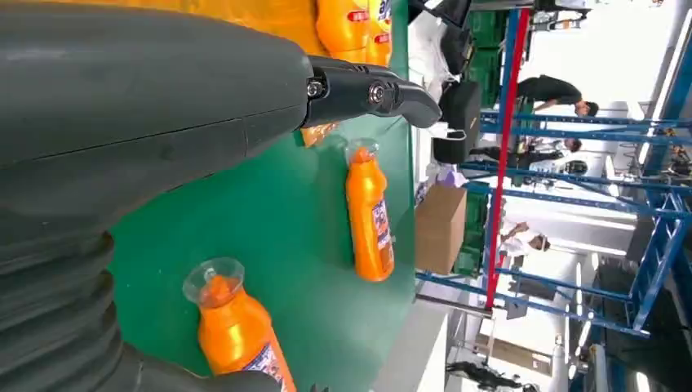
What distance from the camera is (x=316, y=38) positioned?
499mm

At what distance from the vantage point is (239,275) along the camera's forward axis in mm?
363

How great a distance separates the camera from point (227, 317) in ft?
1.163

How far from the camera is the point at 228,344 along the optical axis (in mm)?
355

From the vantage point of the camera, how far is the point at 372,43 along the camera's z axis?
53.9cm
